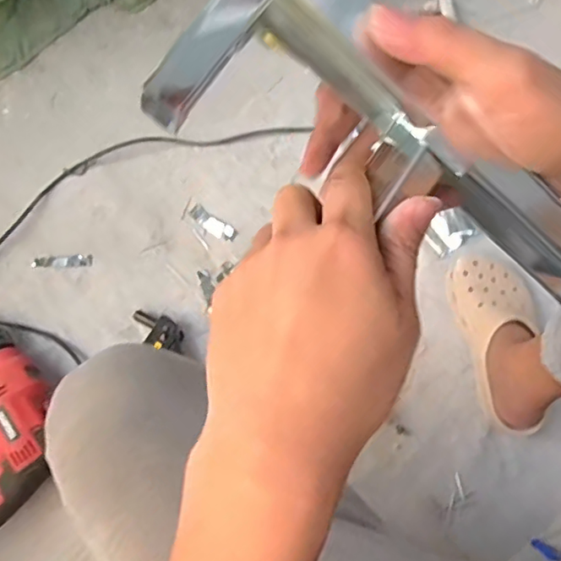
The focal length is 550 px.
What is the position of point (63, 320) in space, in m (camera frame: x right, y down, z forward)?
(-0.313, 0.058, 0.795)

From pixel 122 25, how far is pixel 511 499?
1.011m

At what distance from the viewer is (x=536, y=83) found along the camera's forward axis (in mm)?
215

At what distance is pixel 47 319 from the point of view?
794 millimetres

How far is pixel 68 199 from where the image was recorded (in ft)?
2.841

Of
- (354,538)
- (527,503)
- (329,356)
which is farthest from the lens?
(527,503)

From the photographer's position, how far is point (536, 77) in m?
0.215

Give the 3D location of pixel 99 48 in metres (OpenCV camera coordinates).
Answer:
(-0.330, -0.422, 1.001)

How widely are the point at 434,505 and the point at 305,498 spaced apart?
625 millimetres

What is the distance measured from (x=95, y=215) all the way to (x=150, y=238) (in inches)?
3.75

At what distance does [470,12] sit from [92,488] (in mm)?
1064

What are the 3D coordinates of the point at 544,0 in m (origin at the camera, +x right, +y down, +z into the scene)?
(0.511, -0.542, 1.066)

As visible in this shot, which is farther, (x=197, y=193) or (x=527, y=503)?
(x=197, y=193)

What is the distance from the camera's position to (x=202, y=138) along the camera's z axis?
36.12 inches

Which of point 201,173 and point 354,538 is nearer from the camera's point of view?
point 354,538

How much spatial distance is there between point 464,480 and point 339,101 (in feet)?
2.029

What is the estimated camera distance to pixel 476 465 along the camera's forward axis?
0.741 m

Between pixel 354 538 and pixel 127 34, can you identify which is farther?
pixel 127 34

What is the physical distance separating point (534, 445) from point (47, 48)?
1023mm

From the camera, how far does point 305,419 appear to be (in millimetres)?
185

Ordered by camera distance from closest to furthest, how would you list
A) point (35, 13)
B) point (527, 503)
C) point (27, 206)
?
point (527, 503), point (27, 206), point (35, 13)

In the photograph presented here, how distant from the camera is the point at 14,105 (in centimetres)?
93.3

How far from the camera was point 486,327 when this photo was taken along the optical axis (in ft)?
2.504
